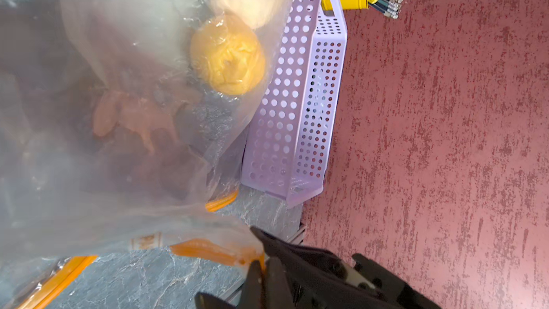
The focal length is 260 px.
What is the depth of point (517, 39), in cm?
68.1
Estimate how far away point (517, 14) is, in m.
0.688
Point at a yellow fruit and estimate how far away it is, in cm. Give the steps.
Position in the image: (227, 54)
Edge pixels: (201, 26), (254, 87)
Apparent span = sqrt((254 - 201)^2 + (87 - 26)^2) = 81 px
Real span ≈ 7.4 cm
Distance = focal length * real span / apparent span = 260 * 7.4 / 81 = 23.8 cm
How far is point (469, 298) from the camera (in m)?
0.659
